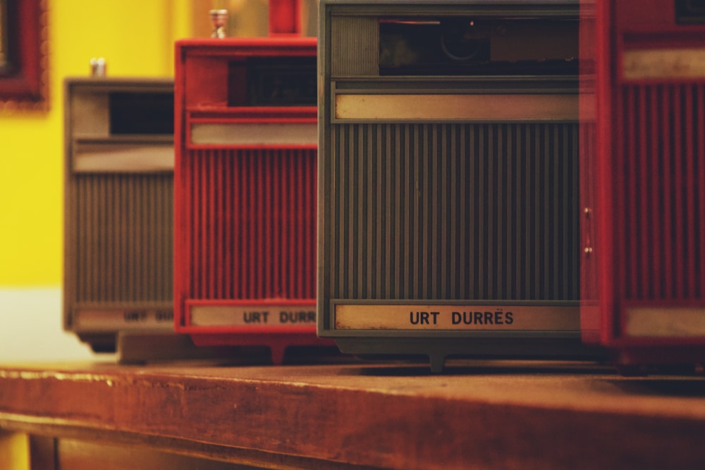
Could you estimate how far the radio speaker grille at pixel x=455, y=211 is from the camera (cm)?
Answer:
73.8
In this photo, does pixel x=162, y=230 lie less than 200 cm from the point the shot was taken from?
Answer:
Yep.
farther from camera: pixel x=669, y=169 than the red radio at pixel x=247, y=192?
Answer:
Nope.
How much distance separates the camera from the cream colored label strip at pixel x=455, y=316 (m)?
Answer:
0.736
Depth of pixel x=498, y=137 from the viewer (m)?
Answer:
0.744
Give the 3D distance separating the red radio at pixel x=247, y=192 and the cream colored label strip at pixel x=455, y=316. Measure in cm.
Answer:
18.1
